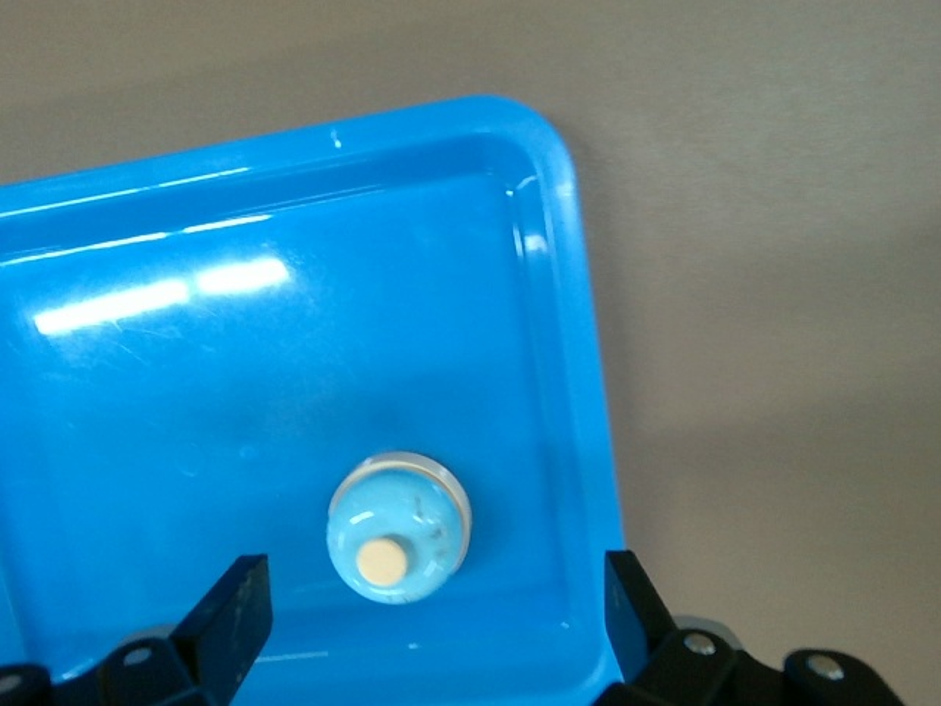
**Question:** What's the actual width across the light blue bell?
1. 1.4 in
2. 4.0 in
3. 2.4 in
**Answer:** 3. 2.4 in

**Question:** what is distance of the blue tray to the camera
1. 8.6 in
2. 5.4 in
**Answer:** 1. 8.6 in

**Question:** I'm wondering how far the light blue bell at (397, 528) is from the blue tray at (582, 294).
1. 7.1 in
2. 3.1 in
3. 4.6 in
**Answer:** 3. 4.6 in

